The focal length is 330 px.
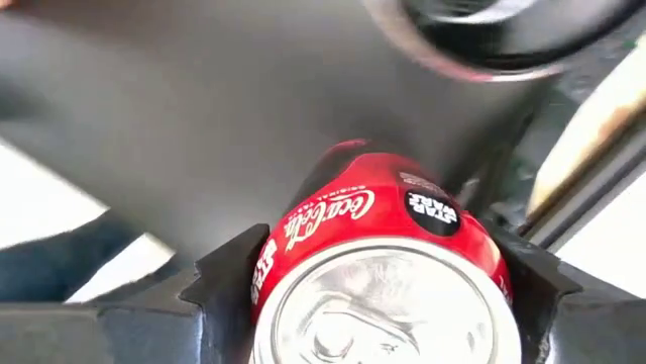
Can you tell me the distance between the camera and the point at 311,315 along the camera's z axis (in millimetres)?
68

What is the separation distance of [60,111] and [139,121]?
0.081 m

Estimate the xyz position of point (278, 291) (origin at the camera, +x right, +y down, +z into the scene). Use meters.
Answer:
(-0.010, 0.022, 0.067)

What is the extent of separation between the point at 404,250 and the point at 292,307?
2.6cm

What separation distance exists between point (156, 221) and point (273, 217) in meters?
0.117

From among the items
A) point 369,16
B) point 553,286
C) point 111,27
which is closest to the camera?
point 553,286

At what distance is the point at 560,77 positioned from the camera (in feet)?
0.615

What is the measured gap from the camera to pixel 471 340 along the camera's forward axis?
67mm

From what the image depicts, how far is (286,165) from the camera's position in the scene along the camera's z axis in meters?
0.252

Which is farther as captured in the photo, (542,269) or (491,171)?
(491,171)

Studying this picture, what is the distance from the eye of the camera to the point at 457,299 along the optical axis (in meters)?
0.067

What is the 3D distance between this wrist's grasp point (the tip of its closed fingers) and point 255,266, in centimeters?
3.7

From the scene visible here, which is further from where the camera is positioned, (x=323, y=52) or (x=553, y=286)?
(x=323, y=52)

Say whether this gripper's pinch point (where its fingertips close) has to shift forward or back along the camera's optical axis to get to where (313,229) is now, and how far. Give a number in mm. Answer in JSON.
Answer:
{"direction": "back", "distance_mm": 38}

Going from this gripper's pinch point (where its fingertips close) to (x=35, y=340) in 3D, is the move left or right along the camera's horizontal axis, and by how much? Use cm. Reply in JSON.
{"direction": "left", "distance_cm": 4.2}

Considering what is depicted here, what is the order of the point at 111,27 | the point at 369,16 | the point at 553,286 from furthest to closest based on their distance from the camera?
the point at 111,27, the point at 369,16, the point at 553,286

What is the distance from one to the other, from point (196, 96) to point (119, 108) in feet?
0.244

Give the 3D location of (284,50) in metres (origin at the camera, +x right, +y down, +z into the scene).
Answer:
(-0.029, -0.091, 0.221)

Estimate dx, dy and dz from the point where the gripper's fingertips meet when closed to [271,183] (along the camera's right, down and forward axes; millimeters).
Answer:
(-55, -19, 152)

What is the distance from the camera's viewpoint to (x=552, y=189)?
0.673ft

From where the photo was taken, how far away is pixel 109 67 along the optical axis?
0.838ft

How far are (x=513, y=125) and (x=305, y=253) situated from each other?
190 mm

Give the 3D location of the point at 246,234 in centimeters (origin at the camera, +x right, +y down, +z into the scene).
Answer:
(-2.3, 1.4, 9.5)

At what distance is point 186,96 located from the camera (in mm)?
250

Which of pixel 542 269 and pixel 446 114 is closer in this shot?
pixel 542 269

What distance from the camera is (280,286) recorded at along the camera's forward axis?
66 millimetres
